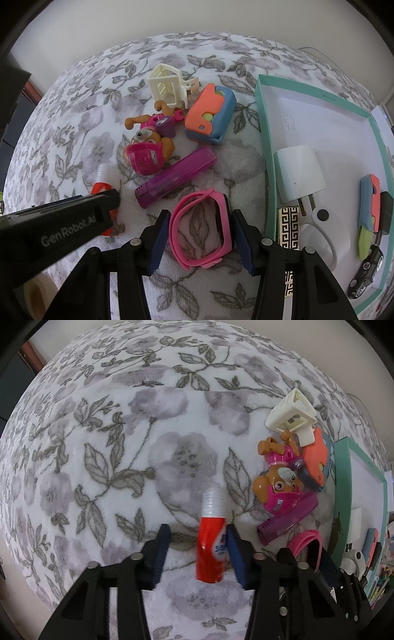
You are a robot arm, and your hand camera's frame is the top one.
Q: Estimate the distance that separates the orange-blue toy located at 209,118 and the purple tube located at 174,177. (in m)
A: roughly 0.06 meters
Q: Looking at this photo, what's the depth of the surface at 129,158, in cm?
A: roughly 12 centimeters
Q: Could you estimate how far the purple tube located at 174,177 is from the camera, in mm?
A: roughly 131 millimeters
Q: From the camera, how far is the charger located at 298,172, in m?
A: roughly 0.10 meters
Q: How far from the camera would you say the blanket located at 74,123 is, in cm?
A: roughly 19 centimeters
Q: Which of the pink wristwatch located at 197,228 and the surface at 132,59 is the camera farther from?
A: the surface at 132,59
